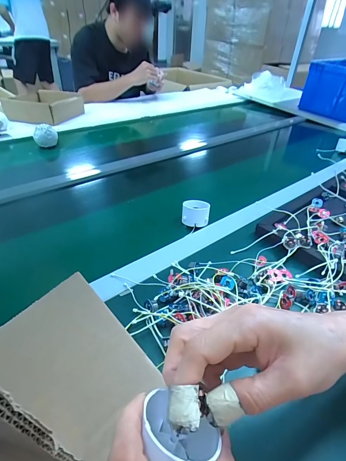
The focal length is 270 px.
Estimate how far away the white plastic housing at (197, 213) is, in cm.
51.1
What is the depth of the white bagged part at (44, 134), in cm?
78.3
